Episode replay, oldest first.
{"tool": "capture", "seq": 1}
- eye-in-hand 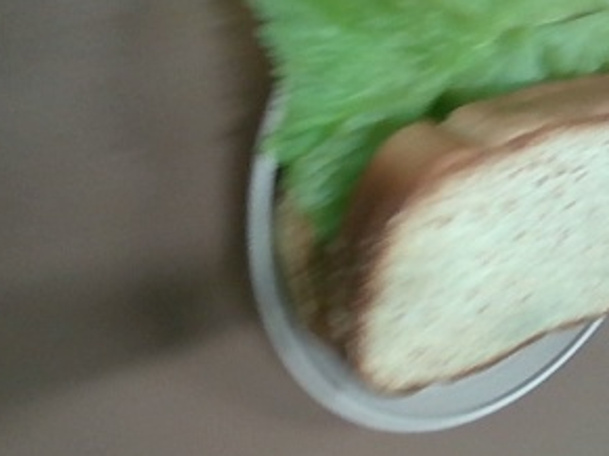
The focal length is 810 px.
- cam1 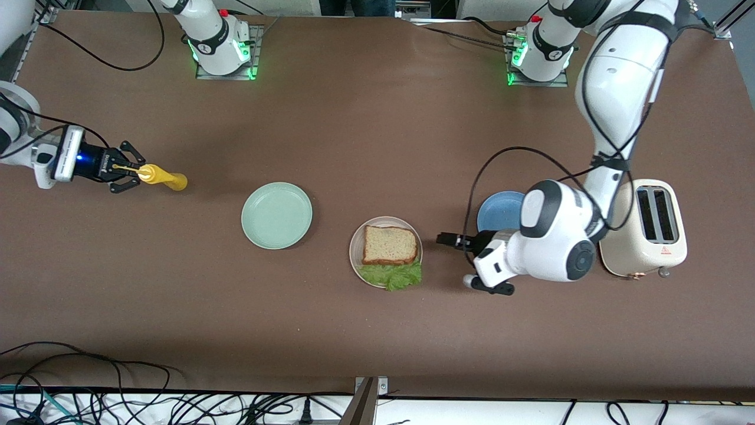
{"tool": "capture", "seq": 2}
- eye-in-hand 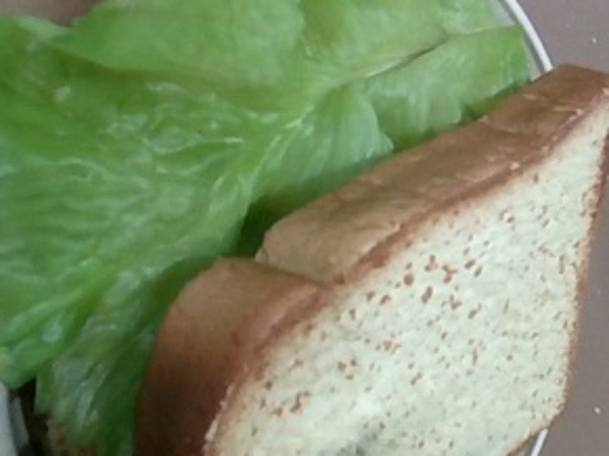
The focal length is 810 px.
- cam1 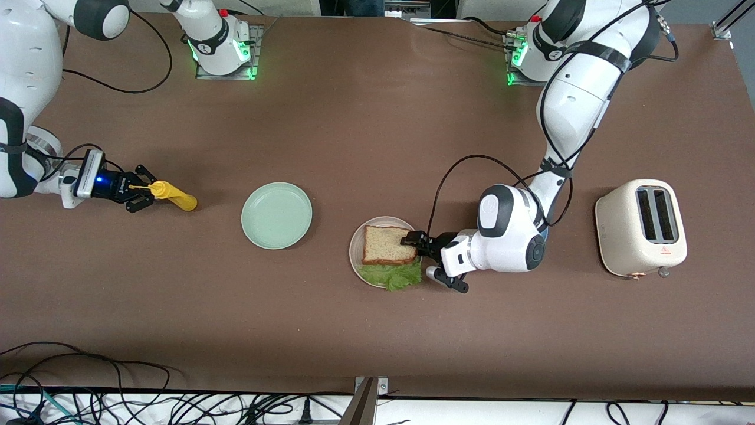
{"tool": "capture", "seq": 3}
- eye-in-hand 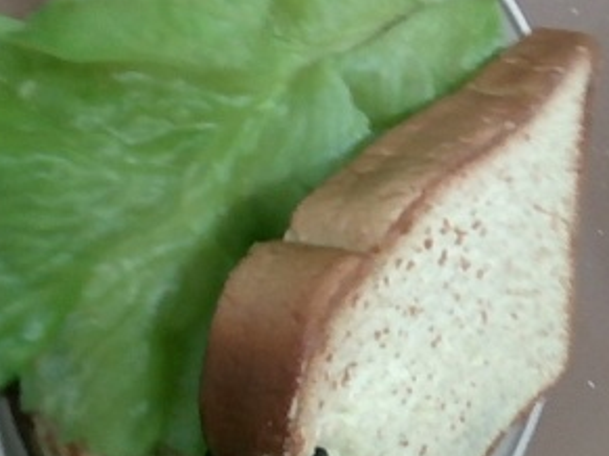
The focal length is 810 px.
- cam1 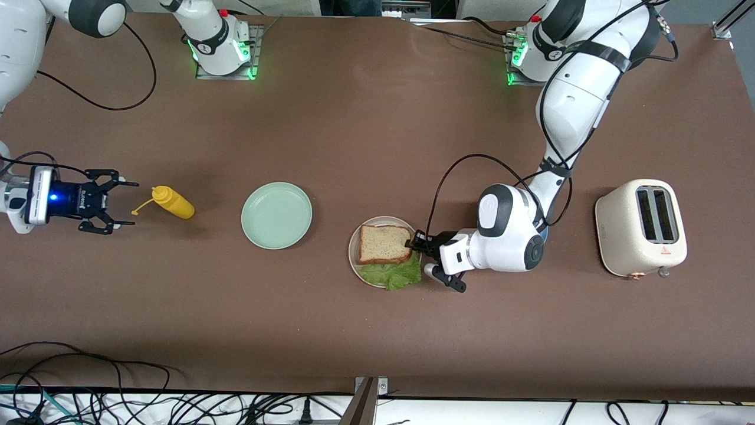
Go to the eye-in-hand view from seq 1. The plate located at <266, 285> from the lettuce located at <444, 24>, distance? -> Around 0.098 m.
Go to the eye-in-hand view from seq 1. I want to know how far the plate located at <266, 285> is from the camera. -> Around 0.260 m.
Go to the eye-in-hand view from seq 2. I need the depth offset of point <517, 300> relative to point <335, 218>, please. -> Around 0.042 m.
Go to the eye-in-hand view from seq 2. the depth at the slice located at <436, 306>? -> Around 0.171 m.
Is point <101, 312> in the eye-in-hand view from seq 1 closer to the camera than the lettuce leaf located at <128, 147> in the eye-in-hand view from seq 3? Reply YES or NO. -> NO.
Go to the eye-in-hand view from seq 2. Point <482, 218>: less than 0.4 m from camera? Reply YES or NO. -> YES.
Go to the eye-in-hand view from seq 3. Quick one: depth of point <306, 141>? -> Around 0.175 m.
